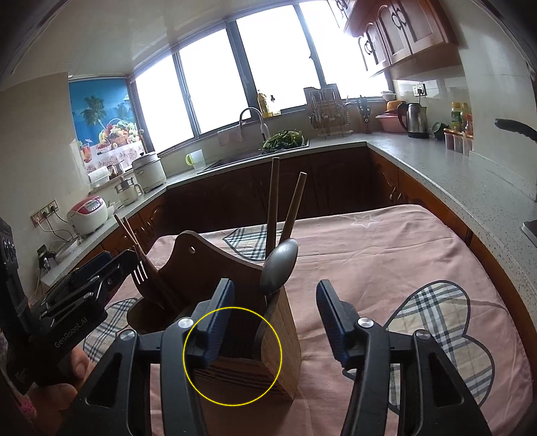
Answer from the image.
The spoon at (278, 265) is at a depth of 112 mm.
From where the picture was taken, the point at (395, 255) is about 316 mm away.
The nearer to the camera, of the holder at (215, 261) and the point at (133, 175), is the holder at (215, 261).
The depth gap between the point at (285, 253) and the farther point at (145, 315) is 53 mm.
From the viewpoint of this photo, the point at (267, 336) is 119 mm away.
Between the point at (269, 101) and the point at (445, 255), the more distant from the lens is the point at (269, 101).
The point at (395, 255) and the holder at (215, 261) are 304 mm apart.
